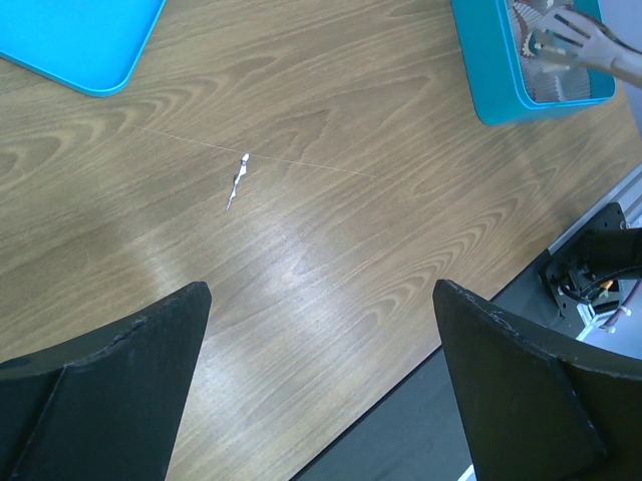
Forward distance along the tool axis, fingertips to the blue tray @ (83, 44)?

18.9 centimetres

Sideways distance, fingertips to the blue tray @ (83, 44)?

15.9 centimetres left

